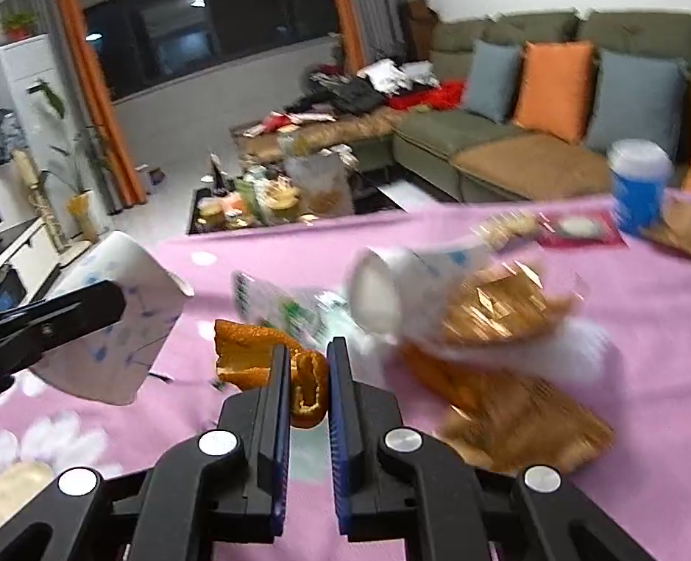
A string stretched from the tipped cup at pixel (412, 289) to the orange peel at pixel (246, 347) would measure 0.15 m.
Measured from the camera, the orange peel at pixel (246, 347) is 0.14 m away.
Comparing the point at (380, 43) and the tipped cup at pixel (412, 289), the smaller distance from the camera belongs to the tipped cup at pixel (412, 289).
